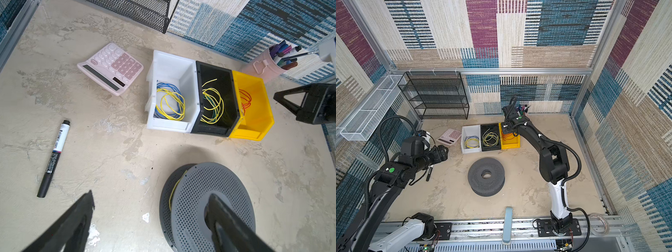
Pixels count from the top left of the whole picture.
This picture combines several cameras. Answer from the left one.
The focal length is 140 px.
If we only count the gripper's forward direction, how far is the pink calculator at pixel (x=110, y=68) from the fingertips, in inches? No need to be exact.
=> 13in
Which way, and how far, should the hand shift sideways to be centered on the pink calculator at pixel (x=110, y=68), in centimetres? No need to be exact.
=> left: 10cm
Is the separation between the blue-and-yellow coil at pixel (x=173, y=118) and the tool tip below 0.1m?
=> nope
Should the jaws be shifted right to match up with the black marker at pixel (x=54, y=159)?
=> nope
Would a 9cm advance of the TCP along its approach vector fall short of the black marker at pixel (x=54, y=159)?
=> yep
